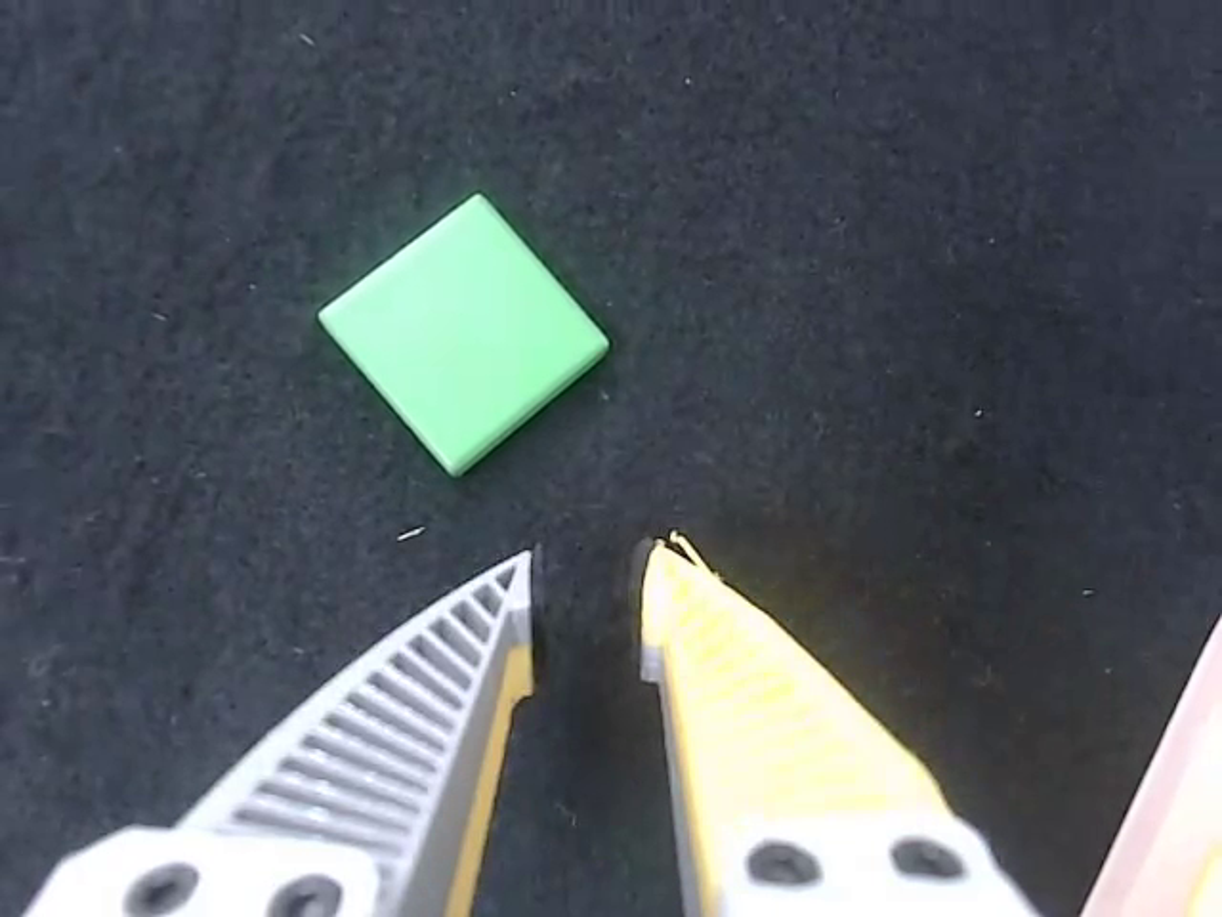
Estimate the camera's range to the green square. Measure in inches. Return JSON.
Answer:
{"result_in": 5.5}
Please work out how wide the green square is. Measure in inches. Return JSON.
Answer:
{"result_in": 1.3}
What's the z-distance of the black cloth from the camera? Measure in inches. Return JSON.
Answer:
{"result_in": 6.2}
